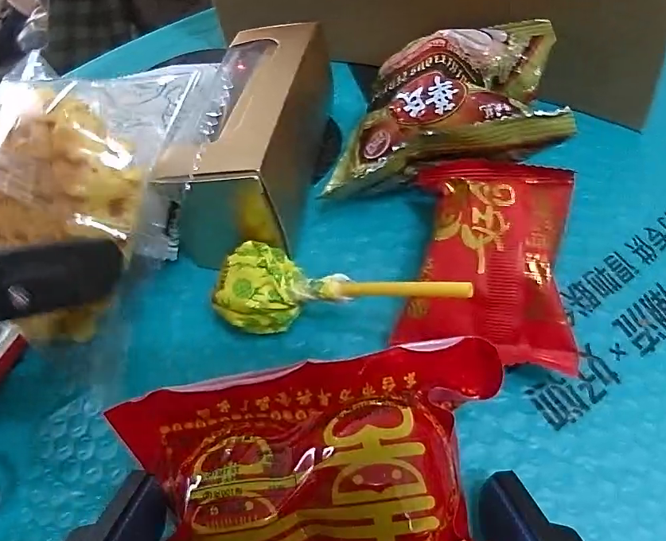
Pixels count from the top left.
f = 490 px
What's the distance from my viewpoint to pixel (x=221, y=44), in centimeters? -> 28.4 centimeters.
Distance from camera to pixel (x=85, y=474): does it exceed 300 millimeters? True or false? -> False.
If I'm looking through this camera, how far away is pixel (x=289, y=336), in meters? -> 0.148 meters.
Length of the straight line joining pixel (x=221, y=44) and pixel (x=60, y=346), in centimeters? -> 21.6 centimeters.
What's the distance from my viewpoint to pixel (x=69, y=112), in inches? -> 5.2 inches.
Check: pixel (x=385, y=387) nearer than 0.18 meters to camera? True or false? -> True.
